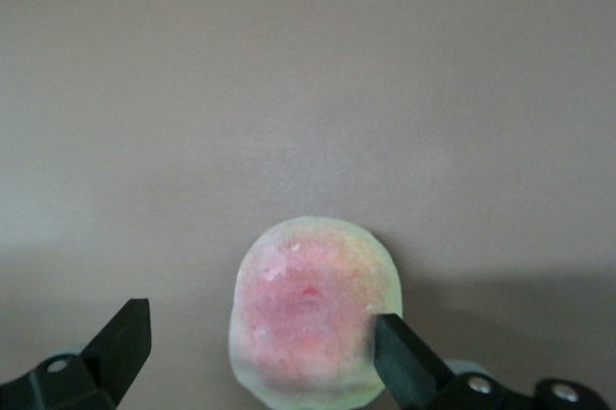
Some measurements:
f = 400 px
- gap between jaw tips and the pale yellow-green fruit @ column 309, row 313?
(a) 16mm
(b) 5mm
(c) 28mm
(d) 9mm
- (c)
